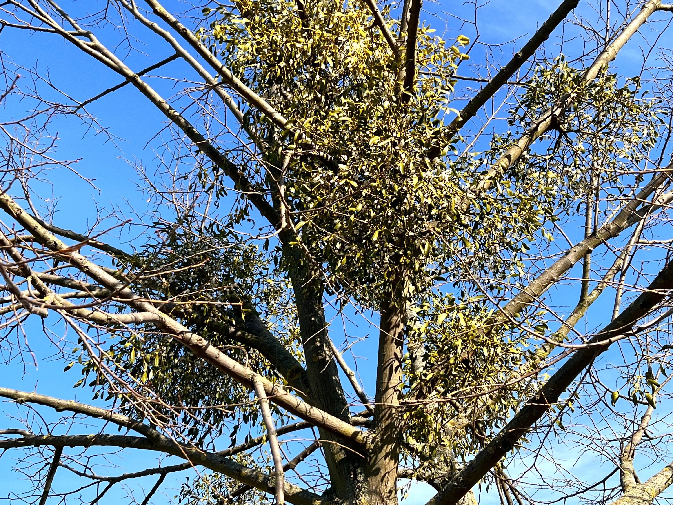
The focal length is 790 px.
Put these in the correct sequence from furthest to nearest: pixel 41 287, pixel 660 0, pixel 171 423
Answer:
pixel 660 0 → pixel 171 423 → pixel 41 287

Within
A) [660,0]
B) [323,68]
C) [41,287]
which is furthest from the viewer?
[660,0]

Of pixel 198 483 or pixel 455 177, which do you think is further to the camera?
pixel 198 483

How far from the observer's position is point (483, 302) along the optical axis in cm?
470

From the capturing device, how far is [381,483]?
15.6ft

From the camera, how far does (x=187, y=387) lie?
5208 millimetres

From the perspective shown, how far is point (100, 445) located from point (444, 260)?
7.79 feet

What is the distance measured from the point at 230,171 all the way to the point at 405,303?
1.52m

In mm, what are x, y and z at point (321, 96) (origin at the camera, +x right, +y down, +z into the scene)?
(-92, -951, 4823)

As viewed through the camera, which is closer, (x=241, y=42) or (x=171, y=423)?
(x=171, y=423)

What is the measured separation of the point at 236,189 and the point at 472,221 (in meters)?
1.55

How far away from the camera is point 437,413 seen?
14.8 feet

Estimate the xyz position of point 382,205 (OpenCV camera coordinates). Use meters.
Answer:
(0.26, -0.26, 4.47)

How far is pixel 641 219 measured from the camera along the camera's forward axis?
11.0 feet

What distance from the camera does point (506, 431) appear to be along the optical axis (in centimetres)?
394

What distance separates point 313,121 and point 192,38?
106 centimetres

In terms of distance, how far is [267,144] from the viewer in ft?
16.8

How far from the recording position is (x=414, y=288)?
4.61 meters

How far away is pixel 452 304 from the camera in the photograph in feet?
15.3

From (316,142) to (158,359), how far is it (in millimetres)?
1730

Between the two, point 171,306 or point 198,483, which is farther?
point 198,483

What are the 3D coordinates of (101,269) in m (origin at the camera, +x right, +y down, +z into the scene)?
(-1.20, 0.09, 4.04)

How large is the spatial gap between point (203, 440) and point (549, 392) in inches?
95.4
